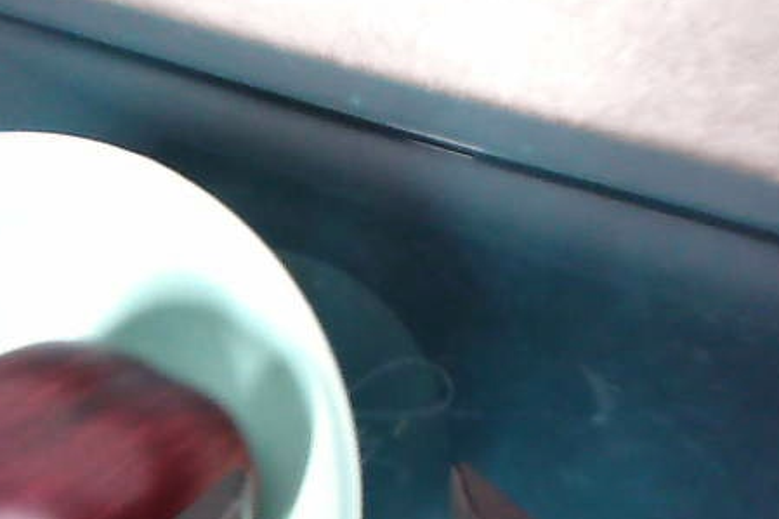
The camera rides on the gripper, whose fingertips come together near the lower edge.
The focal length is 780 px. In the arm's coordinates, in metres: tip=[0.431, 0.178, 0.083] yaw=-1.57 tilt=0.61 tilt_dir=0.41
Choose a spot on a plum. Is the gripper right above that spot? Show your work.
Plum: pixel (47, 485)
Spot straight below the gripper: (353, 494)
Error right in the image ≈ -0.046 m
Error up in the image ≈ 0.001 m
Image right, in the arm's axes = (cos(yaw), sin(yaw)) = (cos(-1.57), sin(-1.57)) = (0.001, -1.000)
Image up, in the arm's axes = (-sin(yaw), cos(yaw)) = (1.000, 0.001)
Move = error right * image right + error up * image up = -0.046 * (0.001, -1.000) + 0.001 * (1.000, 0.001) = (0.001, 0.046) m
Target = tip + move = (0.431, 0.178) + (0.001, 0.046) = (0.432, 0.224) m
Distance to move = sqrt(0.001^2 + 0.046^2) = 0.046 m
Lined up (within 0.02 m)? 0.046 >= 0.02, so no
